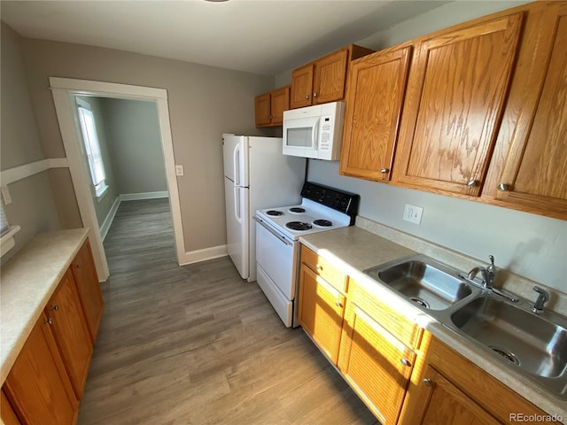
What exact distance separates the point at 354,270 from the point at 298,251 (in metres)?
0.58

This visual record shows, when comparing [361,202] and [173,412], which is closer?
[173,412]

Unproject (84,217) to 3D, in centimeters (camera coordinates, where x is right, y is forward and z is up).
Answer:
(-212, 246, -5)

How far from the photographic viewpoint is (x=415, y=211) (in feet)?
5.27

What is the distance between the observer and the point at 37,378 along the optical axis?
1.01 metres

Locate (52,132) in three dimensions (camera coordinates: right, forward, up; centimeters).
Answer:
(-218, 218, 76)

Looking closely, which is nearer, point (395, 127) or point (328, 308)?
point (395, 127)

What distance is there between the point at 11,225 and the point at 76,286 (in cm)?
57

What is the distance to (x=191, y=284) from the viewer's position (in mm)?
2689

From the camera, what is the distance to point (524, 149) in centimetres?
88

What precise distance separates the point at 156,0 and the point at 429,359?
244 cm

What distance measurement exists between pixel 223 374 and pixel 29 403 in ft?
3.39

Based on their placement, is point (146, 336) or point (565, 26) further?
point (146, 336)

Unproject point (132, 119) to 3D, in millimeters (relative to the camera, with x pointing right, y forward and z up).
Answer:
(-3578, 5469, 2214)

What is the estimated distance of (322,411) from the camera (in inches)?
57.8

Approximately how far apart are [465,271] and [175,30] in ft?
8.68

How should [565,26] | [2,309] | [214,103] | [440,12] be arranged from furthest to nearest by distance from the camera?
[214,103]
[440,12]
[2,309]
[565,26]

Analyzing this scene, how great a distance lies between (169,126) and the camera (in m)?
2.63

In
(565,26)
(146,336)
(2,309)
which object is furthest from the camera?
(146,336)

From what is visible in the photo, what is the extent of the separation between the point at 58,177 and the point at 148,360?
6.46 ft

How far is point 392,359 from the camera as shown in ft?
3.88

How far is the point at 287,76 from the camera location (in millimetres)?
2803

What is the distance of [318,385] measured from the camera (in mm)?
1622
